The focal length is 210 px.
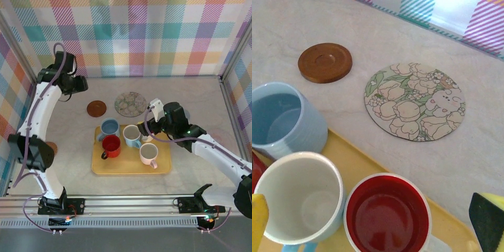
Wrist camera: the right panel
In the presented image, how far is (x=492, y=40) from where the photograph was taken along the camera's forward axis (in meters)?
0.457

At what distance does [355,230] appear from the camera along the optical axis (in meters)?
0.247

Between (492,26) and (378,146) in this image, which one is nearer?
(378,146)

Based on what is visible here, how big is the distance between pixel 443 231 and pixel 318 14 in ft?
1.779

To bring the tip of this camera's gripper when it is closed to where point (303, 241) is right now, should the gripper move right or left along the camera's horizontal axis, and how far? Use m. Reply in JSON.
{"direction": "left", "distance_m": 0.057}

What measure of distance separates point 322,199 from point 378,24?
1.380ft

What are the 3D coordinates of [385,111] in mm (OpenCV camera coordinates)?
(13, -25, 363)

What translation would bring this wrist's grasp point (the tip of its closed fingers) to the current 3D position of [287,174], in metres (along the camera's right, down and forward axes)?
(-0.093, 0.017, 0.123)

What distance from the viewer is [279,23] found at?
494 mm

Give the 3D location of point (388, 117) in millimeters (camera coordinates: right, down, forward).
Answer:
(17, -15, 357)

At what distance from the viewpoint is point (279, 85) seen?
10.30 inches

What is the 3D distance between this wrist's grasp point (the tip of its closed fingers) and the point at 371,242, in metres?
0.189

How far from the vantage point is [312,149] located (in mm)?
280

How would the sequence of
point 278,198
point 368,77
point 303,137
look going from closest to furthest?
1. point 278,198
2. point 303,137
3. point 368,77

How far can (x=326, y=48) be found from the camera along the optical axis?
17.06 inches

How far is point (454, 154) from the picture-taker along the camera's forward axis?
0.327 metres

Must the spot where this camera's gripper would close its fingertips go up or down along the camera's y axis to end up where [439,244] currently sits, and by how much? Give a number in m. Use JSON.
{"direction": "down", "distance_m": 0.080}

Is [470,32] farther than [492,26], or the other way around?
[470,32]

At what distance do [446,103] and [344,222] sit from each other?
274 mm

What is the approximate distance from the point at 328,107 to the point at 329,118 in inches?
0.90

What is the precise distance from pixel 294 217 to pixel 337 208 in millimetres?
101

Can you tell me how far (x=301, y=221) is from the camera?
0.254m

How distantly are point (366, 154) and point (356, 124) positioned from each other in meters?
0.067

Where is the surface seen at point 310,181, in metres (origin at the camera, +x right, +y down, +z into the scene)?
(-0.085, 0.069, 0.253)

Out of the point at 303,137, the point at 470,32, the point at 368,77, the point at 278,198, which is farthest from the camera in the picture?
the point at 470,32

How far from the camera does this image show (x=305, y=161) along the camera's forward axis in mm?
212
